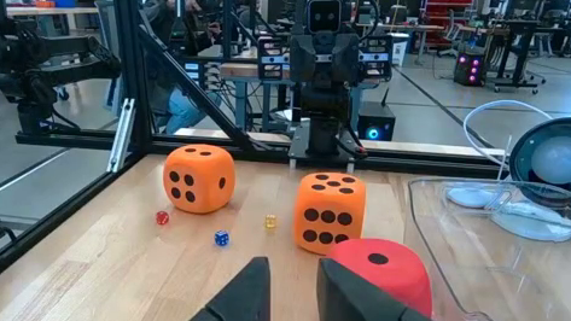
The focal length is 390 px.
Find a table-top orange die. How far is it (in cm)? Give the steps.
Location: (199, 177)
Endpoints: (163, 179), (234, 179)
Apparent size = 234 − 163 = 71 px
Real size ≈ 10.2 cm
Distance from the camera = focal length × real size / apparent size = 390 × 10.2 / 71 = 56.0 cm
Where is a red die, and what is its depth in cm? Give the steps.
Location: (377, 258)
Endpoints: (348, 240), (430, 291)
Apparent size = √((430 − 348)² + (291 − 240)²) = 97 px
Real size ≈ 8.0 cm
Distance from the camera = focal length × real size / apparent size = 390 × 8.0 / 97 = 32.2 cm
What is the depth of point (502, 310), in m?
0.40
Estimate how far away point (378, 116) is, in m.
2.42
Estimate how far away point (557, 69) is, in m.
5.30
